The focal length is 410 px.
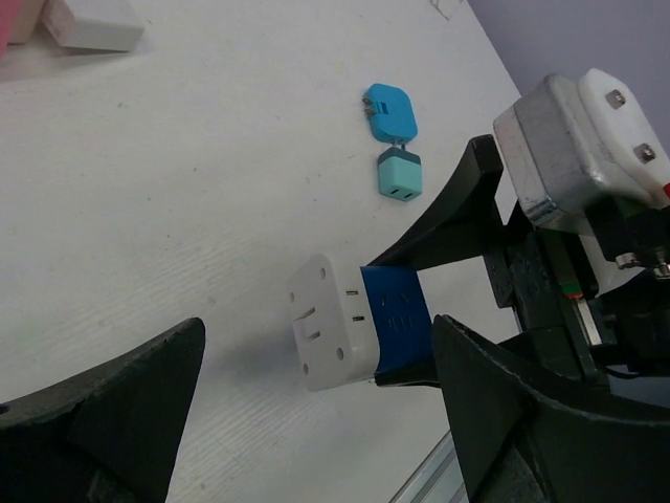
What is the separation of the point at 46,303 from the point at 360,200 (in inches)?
10.49

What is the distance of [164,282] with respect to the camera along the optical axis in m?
0.28

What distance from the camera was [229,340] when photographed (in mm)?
296

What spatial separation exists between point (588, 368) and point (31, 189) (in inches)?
12.57

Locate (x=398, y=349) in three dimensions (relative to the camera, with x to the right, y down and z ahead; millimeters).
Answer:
(30, 50, 218)

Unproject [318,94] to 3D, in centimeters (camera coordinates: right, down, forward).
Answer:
(-2.3, -16.3, 41.5)

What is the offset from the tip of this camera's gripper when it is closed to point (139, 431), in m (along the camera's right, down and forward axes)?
(-0.041, 0.019, -0.049)

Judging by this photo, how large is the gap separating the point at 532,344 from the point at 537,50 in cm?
67.2

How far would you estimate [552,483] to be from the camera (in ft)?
0.23

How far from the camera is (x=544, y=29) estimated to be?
64.0cm

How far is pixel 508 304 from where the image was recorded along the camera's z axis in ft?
0.77

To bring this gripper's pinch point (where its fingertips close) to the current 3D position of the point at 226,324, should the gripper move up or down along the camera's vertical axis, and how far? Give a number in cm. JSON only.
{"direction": "down", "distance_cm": 2.6}

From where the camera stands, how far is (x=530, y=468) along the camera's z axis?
77mm

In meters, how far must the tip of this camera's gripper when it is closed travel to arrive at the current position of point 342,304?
0.04

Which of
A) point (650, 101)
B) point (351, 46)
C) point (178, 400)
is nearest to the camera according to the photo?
point (178, 400)

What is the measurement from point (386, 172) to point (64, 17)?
28.0cm

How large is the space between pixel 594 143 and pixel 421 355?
0.14m

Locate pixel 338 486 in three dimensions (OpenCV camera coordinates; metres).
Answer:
(-0.002, 0.176, 0.307)

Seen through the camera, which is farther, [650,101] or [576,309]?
[650,101]

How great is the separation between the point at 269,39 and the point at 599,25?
502 mm

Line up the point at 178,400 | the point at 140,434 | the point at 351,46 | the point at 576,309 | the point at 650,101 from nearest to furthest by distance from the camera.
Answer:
the point at 140,434, the point at 178,400, the point at 576,309, the point at 351,46, the point at 650,101

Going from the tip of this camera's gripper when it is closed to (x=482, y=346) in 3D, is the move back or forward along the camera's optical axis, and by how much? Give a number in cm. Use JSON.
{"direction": "back", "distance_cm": 3.7}

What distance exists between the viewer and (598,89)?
0.11 m

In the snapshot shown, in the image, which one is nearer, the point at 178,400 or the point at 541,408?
the point at 541,408

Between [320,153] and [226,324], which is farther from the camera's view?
[320,153]

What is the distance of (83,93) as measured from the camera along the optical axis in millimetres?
292

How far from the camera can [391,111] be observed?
17.44 inches
